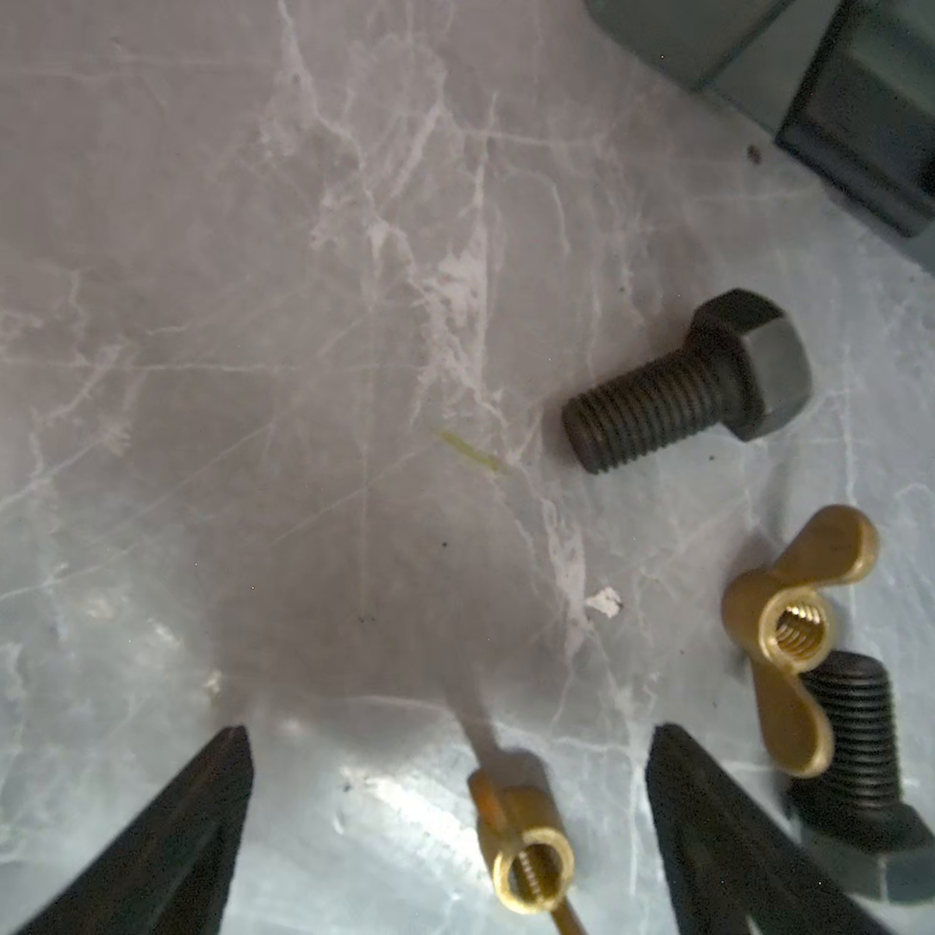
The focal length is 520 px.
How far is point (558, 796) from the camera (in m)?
0.12
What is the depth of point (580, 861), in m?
0.12
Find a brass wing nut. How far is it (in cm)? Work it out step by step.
Pixel: (778, 618)
Opposite edges: (763, 740), (813, 515)
Size in pixels = sqrt((813 - 763)**2 + (740 - 515)**2) = 230 px
Real size ~ 4.6 cm
Depth = focal length * real size / size in pixels = 520 * 4.6 / 230 = 10.4 cm
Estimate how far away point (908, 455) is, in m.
0.12
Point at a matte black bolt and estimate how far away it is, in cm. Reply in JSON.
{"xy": [737, 378], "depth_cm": 9.4}
